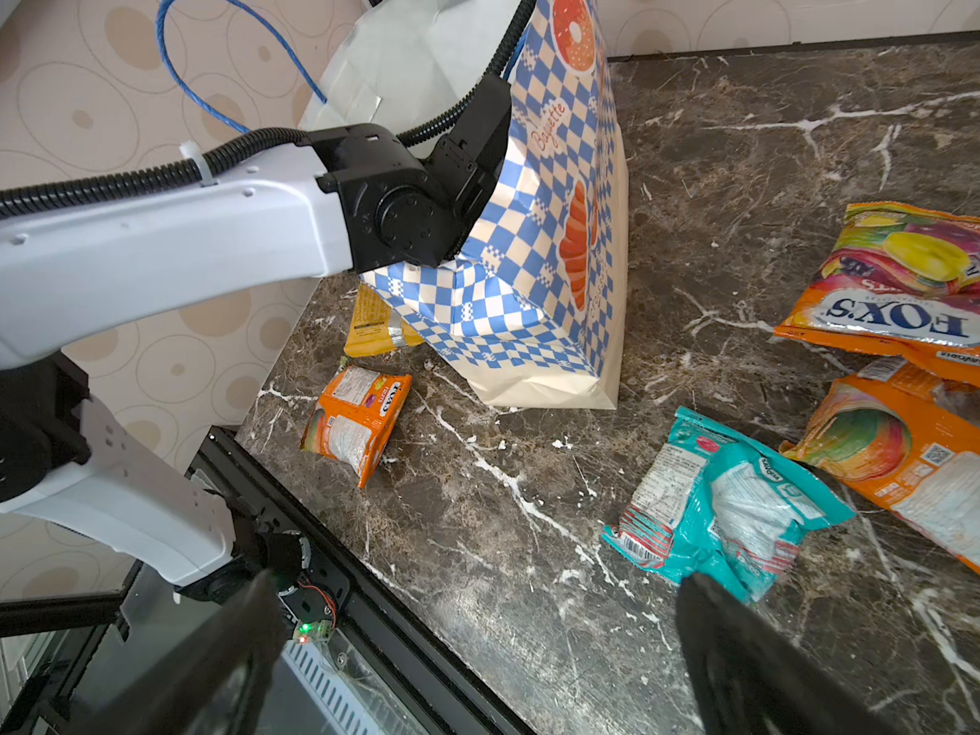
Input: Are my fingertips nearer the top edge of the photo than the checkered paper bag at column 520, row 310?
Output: No.
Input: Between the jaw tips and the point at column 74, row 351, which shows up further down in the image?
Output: The jaw tips are further down in the image.
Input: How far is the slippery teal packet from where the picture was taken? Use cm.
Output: Somewhere near 31.5 centimeters.
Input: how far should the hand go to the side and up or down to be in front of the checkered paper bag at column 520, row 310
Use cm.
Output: 2.4 centimeters right and 0.2 centimeters up, then it's aligned.
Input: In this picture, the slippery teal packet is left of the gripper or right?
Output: Looks like right.
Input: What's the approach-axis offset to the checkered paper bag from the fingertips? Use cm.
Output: 17.9 centimeters or so.
